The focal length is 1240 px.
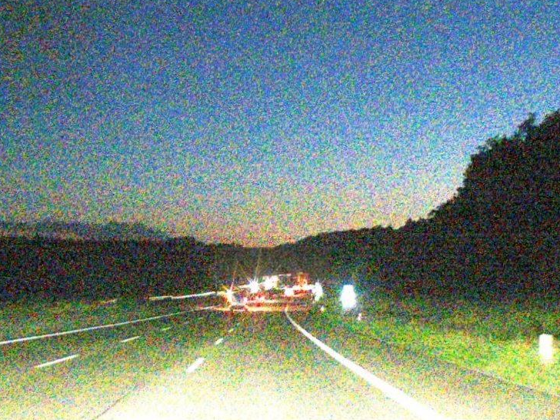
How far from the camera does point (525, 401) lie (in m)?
21.2

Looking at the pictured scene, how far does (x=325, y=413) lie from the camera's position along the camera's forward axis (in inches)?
711

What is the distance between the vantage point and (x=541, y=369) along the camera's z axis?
2563 cm

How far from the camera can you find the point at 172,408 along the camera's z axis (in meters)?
18.3

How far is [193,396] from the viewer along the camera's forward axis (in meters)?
21.0
